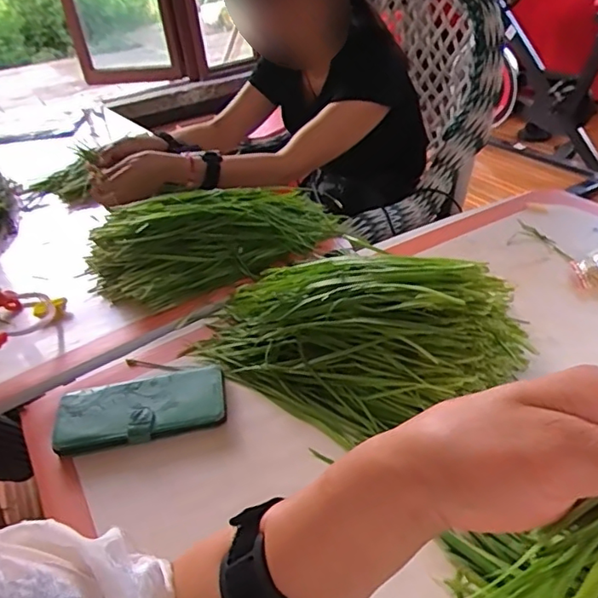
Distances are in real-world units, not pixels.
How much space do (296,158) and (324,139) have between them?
62 mm

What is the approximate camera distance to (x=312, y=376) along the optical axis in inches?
21.27

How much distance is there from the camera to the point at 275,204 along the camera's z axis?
81.7cm

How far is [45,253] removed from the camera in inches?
38.01

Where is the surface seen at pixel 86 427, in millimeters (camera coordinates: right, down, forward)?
(-200, 120, 528)

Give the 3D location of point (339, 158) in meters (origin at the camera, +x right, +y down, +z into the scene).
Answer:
(0.078, -0.271, 1.081)

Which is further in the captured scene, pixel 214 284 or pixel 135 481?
pixel 214 284

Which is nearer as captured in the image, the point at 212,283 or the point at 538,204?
the point at 212,283

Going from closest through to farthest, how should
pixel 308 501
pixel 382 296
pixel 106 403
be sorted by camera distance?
pixel 308 501 < pixel 382 296 < pixel 106 403

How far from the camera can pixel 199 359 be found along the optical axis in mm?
614

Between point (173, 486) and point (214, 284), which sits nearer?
point (173, 486)

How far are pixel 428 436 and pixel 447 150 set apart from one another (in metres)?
1.009

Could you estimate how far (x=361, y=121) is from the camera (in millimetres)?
1028

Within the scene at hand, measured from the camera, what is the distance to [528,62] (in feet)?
7.924

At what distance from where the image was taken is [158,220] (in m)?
0.737

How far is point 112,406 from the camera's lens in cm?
54.8

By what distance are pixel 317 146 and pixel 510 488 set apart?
2.932 ft

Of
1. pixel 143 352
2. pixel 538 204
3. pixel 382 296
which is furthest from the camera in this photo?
pixel 538 204

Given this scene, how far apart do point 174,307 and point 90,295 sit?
0.438ft

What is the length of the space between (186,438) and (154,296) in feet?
0.710

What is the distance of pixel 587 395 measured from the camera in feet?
0.651

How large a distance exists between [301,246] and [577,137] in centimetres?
207.7

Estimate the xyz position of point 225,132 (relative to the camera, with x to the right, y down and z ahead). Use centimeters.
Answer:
(-15.4, -34.7, 117.2)
